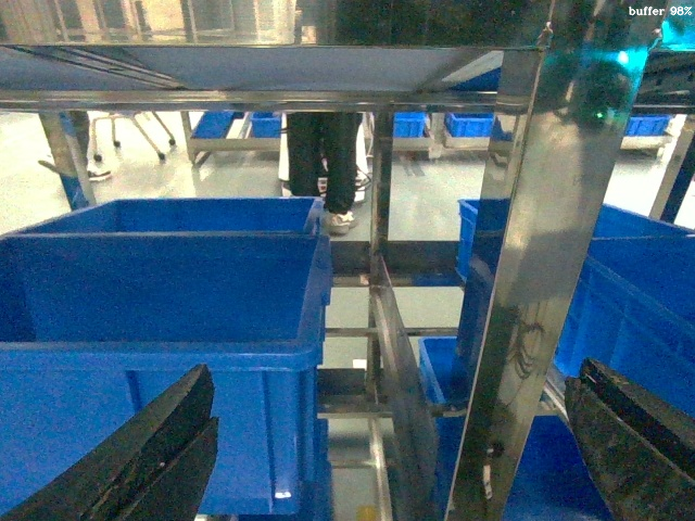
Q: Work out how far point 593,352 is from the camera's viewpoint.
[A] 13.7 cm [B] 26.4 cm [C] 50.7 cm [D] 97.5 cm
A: C
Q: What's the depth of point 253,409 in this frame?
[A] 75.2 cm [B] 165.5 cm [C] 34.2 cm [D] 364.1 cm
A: C
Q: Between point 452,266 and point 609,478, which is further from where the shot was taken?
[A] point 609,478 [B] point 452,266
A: B
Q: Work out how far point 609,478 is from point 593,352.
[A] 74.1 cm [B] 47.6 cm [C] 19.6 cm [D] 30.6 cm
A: B
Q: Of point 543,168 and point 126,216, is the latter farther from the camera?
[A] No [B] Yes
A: B
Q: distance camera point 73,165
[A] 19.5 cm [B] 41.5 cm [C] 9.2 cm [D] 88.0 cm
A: D
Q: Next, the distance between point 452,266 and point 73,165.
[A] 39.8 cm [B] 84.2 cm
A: B
